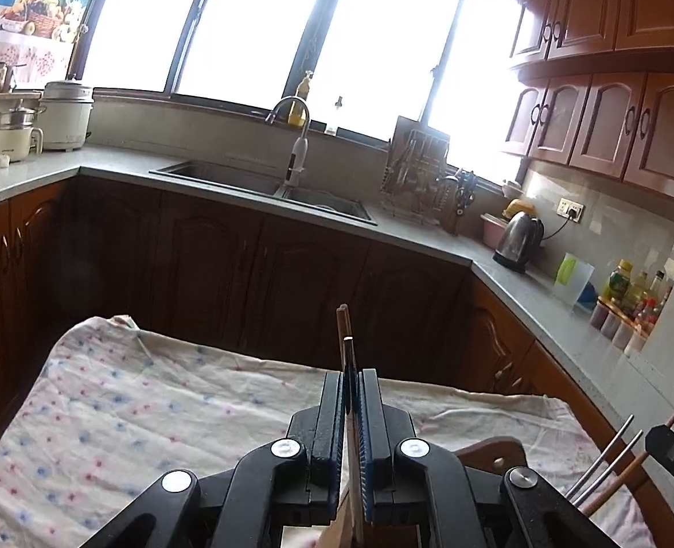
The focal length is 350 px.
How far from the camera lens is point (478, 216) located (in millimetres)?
1638

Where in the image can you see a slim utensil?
(345, 339)

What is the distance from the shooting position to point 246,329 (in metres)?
1.239

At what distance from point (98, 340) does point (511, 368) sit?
89.6 cm

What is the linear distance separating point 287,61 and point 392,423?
186.2cm

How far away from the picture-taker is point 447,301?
122.1 cm

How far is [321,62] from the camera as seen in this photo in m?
1.557

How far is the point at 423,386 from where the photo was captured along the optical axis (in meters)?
0.463

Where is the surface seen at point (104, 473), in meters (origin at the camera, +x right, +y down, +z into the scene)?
(-0.207, 0.171, 0.225)

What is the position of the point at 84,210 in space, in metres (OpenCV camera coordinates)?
(-0.901, -0.238, 1.015)

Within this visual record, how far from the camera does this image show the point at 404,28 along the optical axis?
1512 millimetres

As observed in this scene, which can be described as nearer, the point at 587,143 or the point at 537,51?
the point at 587,143

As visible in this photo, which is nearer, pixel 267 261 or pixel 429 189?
pixel 267 261

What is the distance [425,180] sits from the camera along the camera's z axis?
144.0cm

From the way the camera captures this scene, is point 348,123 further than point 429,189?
Yes

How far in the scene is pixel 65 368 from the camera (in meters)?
0.309

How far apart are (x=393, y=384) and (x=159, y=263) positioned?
0.980 m

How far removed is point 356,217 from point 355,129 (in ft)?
2.390
